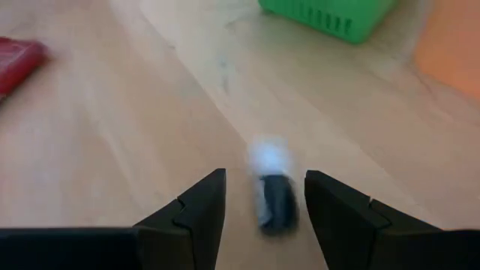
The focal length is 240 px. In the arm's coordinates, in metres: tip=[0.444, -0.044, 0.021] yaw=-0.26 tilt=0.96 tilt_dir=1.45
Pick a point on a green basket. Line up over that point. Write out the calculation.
Green basket: at (347, 19)
Where the gripper would land: (268, 189)
Error right in the image ~ 0.059 m
Error up in the image ~ 0.103 m
Image right, in the arm's axes = (cos(yaw), sin(yaw)) = (cos(-0.26), sin(-0.26)) = (0.966, -0.257)
Image up, in the arm's axes = (-sin(yaw), cos(yaw)) = (0.257, 0.966)
Move = error right * image right + error up * image up = 0.059 * (0.966, -0.257) + 0.103 * (0.257, 0.966) = (0.083, 0.084) m
New position = tip + move = (0.444, -0.044) + (0.083, 0.084) = (0.527, 0.040) m
Length of the move = sqrt(0.083**2 + 0.084**2) = 0.118 m
Lined up to begin with (within 0.02 m)? 0.118 >= 0.02, so no
